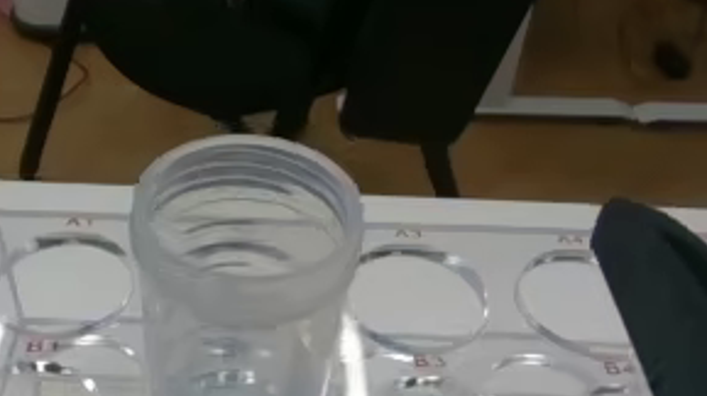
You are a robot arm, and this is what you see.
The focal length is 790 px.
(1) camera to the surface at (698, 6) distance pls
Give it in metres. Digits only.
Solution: 2.15
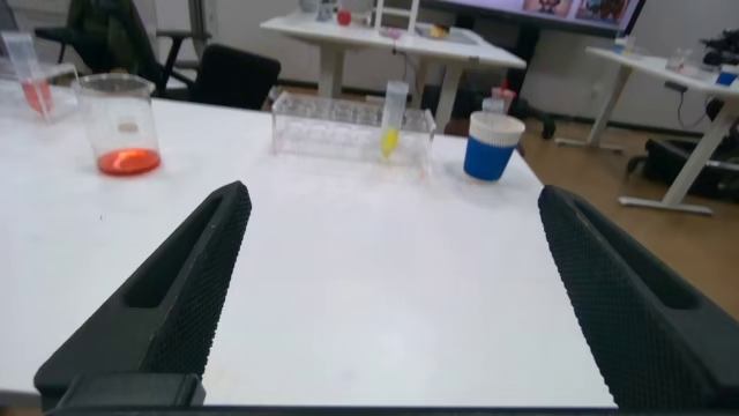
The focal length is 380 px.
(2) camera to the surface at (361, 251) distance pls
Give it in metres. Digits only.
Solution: 0.41
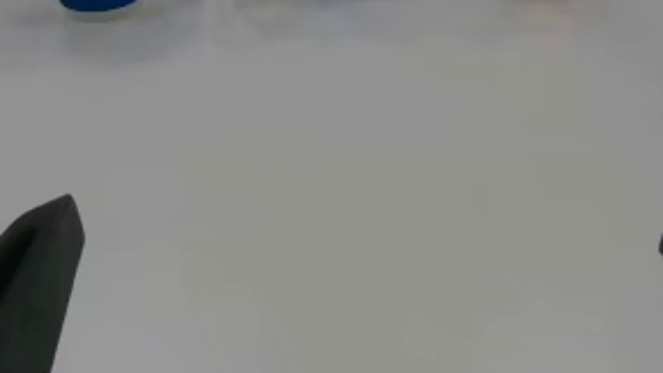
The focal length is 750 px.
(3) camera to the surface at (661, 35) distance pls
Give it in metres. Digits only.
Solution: 0.49
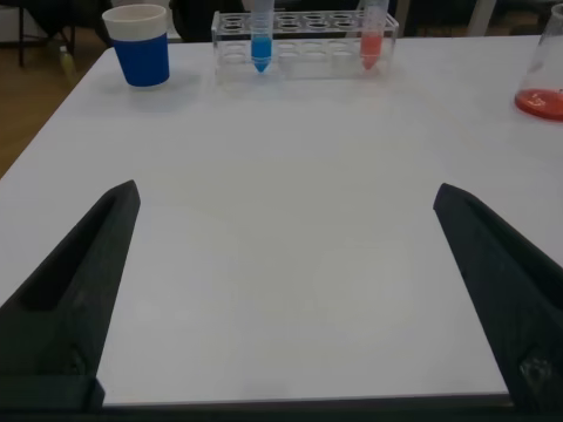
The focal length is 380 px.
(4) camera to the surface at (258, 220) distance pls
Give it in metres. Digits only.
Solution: 0.32
